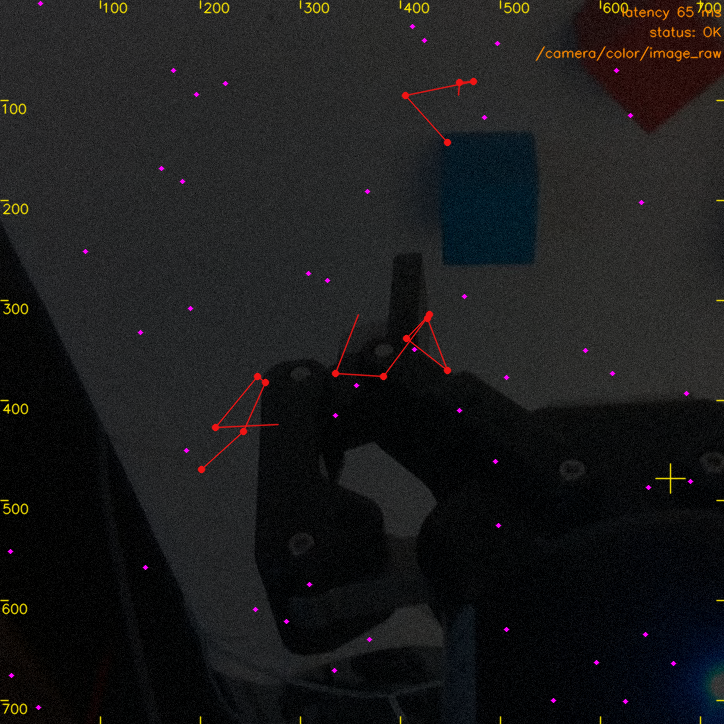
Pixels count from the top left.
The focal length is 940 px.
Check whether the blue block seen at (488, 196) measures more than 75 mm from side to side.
no

